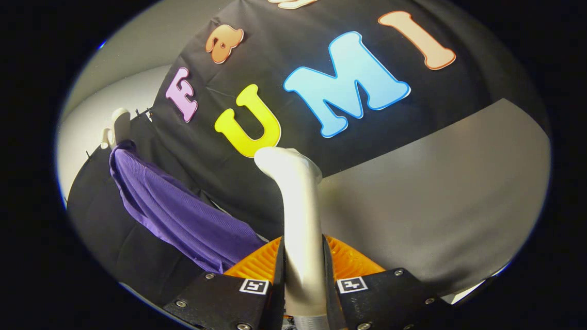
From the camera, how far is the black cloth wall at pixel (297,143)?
Roughly 660 mm.

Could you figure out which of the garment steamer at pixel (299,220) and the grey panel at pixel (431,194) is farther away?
The grey panel.

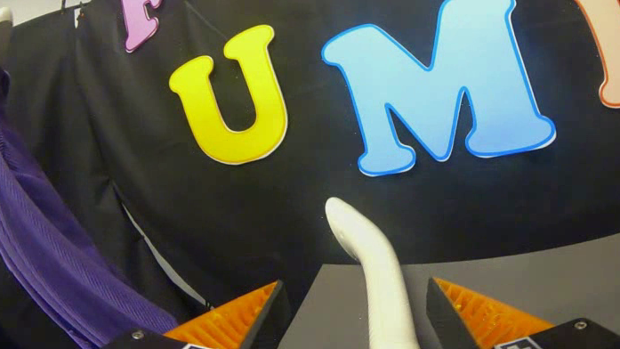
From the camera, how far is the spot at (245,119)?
Roughly 612 mm.

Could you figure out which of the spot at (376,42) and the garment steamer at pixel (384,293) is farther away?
The spot at (376,42).

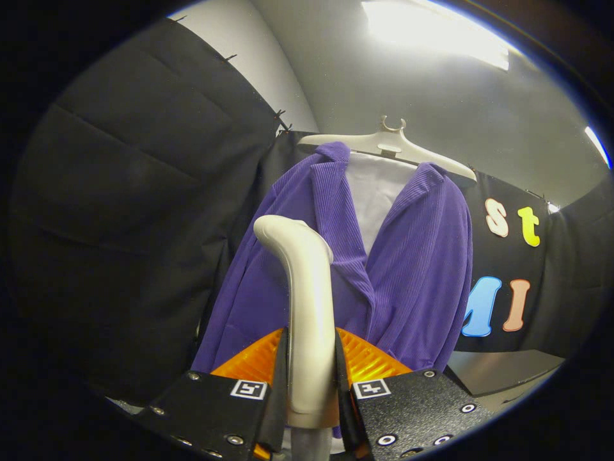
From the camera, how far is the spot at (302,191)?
Roughly 312 mm.

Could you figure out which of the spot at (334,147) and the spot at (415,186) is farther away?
The spot at (334,147).

